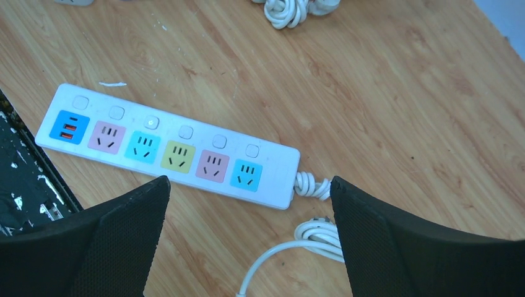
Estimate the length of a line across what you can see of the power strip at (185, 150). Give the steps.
Physical size ≈ 29.8 cm
Endpoints: (47, 112), (294, 180)
Apparent size = sqrt((294 - 47)^2 + (180 - 112)^2) = 256 px
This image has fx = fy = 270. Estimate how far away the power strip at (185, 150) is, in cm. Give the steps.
Distance from the camera = focal length * physical size / apparent size = 270 * 29.8 / 256 = 31.4 cm
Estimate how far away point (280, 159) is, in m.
0.33
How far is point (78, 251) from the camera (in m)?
0.07
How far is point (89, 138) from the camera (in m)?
0.30
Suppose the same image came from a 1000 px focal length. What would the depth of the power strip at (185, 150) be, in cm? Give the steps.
Distance from the camera = focal length * physical size / apparent size = 1000 * 29.8 / 256 = 116.4 cm
